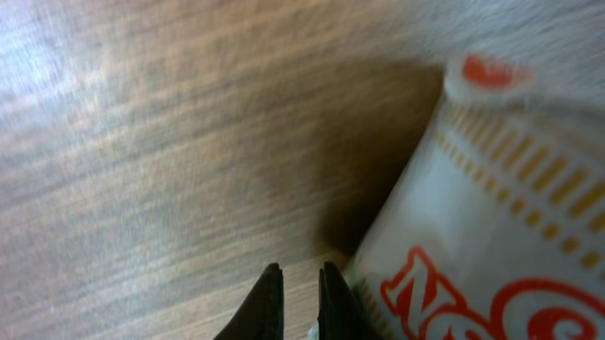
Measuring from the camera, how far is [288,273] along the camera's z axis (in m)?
0.133

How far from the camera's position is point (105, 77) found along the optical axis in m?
0.091

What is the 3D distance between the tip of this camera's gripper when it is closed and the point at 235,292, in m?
0.051

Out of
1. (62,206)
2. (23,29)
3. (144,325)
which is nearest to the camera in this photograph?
(23,29)

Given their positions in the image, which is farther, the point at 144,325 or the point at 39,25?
the point at 144,325

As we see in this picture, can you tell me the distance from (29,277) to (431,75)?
0.542 ft

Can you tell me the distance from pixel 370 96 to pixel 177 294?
111 millimetres

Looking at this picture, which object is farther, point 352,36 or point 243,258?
point 243,258

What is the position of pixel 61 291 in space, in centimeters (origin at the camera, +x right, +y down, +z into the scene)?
(-9.5, 4.8, 11.9)

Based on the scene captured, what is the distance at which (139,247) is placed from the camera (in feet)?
0.382

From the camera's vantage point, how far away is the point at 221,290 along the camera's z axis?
0.430ft

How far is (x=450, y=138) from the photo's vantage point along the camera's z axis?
0.087m

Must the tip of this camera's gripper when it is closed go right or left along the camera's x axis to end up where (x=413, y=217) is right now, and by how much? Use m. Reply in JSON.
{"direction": "right", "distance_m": 0.031}

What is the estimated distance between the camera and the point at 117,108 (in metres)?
0.095

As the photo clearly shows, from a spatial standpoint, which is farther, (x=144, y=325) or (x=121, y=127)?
(x=144, y=325)

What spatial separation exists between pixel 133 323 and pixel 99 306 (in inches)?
0.63

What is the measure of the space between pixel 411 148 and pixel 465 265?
5.7 centimetres

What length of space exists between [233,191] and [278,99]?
0.122ft

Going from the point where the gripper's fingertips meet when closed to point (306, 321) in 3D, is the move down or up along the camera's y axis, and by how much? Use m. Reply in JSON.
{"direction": "down", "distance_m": 0.039}

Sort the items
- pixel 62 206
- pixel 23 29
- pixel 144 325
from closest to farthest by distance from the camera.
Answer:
pixel 23 29, pixel 62 206, pixel 144 325

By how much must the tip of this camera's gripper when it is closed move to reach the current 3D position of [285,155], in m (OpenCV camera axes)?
(-0.006, -0.039, 0.015)

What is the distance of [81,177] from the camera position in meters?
0.102

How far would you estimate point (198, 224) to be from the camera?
0.381ft

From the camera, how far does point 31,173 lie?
9.9cm

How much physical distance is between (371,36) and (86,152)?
0.325 ft

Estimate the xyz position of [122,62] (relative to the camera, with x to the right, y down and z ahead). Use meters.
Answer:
(-0.054, -0.032, 0.090)

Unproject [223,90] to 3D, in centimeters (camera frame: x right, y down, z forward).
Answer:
(-2.6, -2.6, 9.7)
